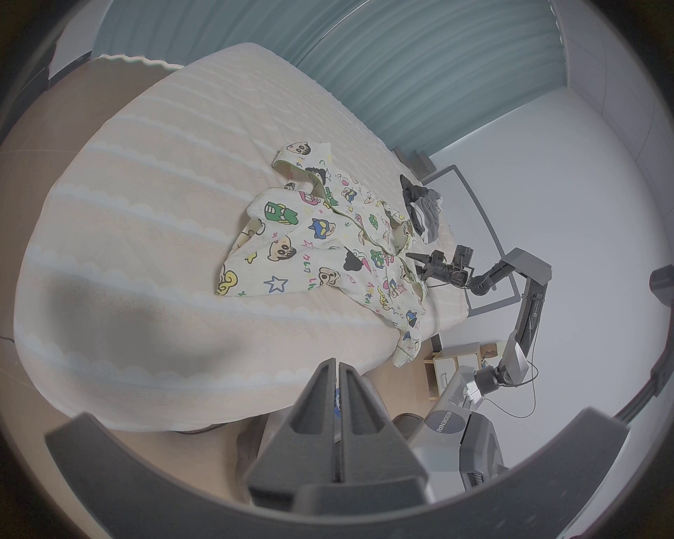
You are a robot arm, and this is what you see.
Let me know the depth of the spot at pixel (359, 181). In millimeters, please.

550 mm, roughly.

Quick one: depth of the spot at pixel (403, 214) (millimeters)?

I'd say 761 mm.

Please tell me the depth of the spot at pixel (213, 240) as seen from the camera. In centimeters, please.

Around 17.9 cm.

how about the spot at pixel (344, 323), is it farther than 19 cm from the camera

Yes.

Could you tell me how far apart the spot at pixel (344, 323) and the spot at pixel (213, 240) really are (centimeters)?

My estimate is 21.6 cm.

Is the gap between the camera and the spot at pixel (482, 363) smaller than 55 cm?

No.

